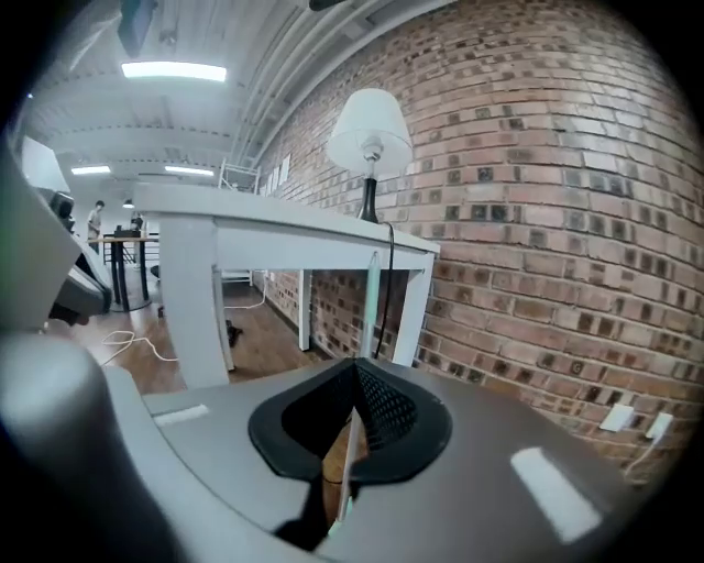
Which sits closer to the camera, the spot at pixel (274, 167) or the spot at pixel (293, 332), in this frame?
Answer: The spot at pixel (293, 332).
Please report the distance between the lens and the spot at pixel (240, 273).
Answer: 2.478 m.
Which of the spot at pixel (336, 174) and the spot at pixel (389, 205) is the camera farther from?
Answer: The spot at pixel (336, 174).
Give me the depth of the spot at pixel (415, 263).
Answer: 0.397 m.
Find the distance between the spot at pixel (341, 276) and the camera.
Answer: 0.851 m.
